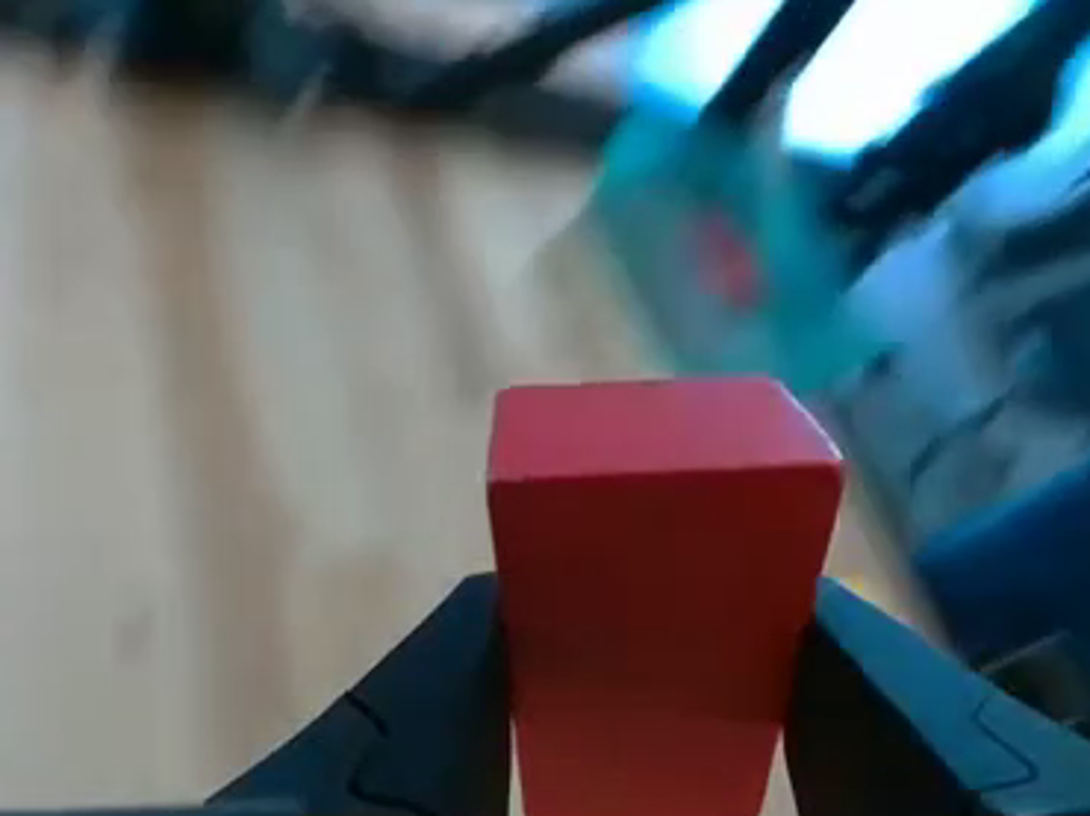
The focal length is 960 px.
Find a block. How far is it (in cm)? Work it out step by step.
Position in the image: (661, 478)
Edges: (502, 611), (811, 600)
Size in the image = √((811 - 502)² + (611 - 600)²) = 309 px
Actual size ≈ 2.8 cm
Depth = focal length · actual size / size in the image = 960 · 2.8 / 309 = 8.7 cm
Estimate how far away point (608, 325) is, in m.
0.567
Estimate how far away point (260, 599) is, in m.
0.366
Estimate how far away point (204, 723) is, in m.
0.330
